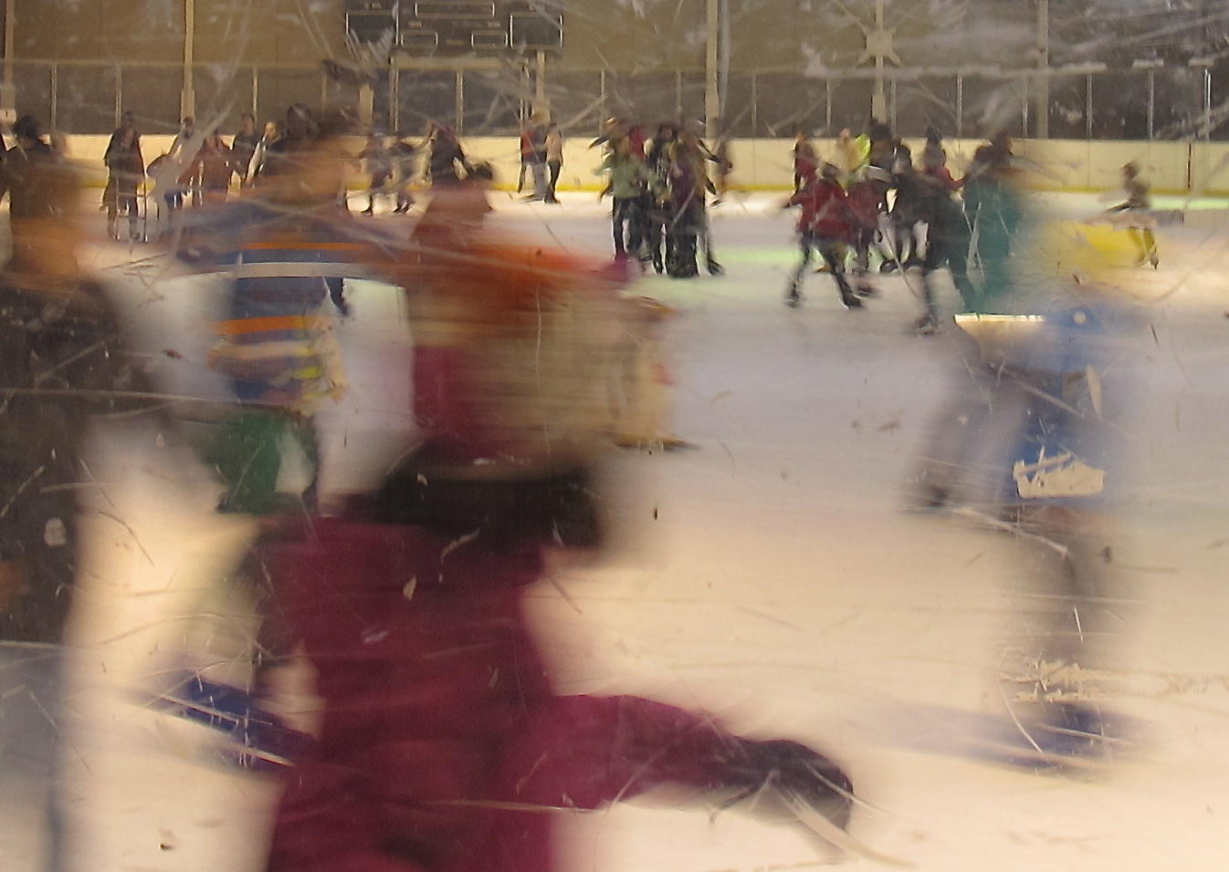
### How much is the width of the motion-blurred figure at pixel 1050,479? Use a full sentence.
The span of the motion-blurred figure at pixel 1050,479 from edge to edge is 59 centimeters.

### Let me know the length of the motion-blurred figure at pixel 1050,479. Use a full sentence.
The maximum extent of the motion-blurred figure at pixel 1050,479 is roughly 150 centimeters.

